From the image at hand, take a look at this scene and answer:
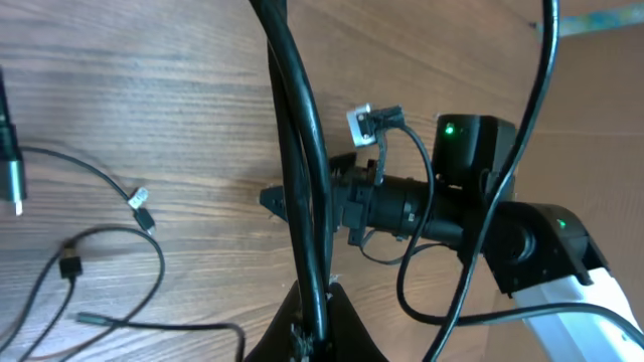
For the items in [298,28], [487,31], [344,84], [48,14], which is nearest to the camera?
[48,14]

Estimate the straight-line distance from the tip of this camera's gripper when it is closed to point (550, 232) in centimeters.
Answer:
22.2

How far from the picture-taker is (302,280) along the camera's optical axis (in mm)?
74

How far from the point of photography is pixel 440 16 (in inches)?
21.41

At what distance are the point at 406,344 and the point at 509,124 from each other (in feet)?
1.61

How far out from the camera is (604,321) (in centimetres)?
22.3

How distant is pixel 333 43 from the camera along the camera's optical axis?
0.43 metres

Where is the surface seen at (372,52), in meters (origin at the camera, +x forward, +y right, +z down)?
(0.469, 0.071, -0.186)

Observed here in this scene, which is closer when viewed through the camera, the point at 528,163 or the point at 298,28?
the point at 298,28

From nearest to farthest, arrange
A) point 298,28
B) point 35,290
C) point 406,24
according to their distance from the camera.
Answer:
point 35,290 < point 298,28 < point 406,24

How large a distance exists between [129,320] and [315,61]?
361 mm

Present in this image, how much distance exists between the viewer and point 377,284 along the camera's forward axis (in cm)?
54.9

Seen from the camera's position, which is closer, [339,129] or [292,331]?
[292,331]

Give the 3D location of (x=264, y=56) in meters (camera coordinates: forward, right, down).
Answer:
(0.375, -0.068, -0.144)

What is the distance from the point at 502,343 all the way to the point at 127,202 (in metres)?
0.89

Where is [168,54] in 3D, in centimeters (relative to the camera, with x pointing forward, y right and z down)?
(31.8, -15.1, -12.5)

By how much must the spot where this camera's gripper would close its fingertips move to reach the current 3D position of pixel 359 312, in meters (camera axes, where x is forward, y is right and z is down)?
(0.440, 0.061, 0.180)

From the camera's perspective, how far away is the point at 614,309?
0.23 m

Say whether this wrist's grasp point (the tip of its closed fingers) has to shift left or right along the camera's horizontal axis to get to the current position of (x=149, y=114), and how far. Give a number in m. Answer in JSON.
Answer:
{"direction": "left", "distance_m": 0.168}

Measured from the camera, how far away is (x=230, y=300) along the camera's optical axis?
39.7 centimetres

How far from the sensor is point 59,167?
282 millimetres

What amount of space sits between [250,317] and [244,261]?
7.7cm

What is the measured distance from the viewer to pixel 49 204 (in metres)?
0.28

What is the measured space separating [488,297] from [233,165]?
72.3cm

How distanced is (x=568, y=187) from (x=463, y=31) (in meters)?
0.42

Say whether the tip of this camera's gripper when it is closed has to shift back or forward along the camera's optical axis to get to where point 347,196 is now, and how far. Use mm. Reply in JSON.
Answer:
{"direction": "forward", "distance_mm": 194}

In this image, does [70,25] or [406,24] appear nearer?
[70,25]
